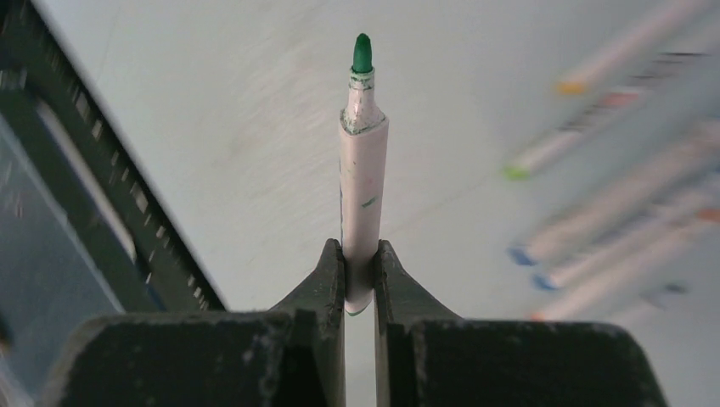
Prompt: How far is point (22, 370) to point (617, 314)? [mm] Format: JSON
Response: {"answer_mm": 747}

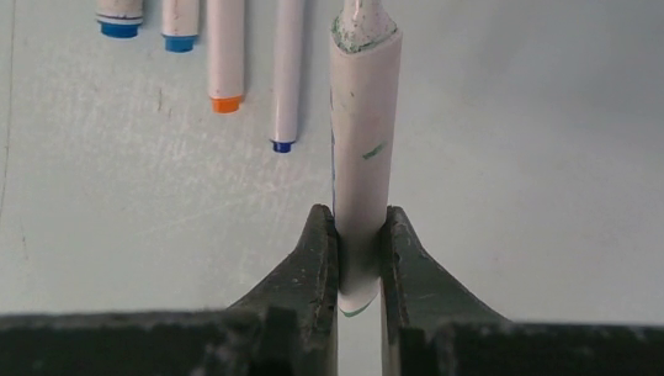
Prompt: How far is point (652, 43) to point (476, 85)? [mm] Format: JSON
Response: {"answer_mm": 57}

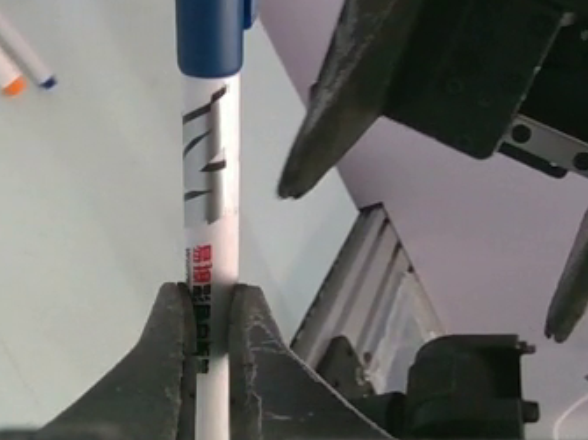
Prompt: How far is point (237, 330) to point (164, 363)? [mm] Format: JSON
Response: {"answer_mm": 19}

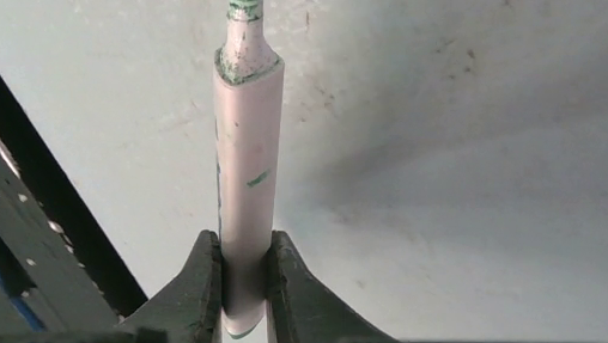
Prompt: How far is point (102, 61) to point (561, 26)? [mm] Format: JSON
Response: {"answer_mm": 123}

